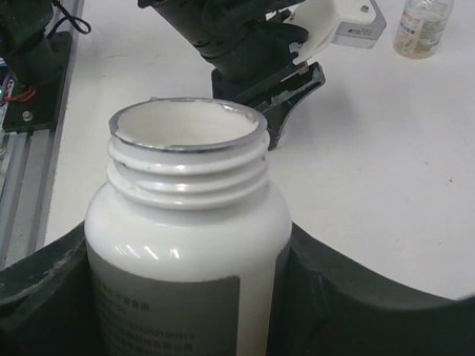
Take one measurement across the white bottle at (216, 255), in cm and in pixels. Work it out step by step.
Actual size ~ 4.6 cm
Edge pixels: (87, 255), (287, 255)
Apparent size = 287 - 87 = 200 px
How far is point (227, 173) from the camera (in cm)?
8.2
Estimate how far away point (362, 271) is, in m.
0.082
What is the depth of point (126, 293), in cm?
8.8
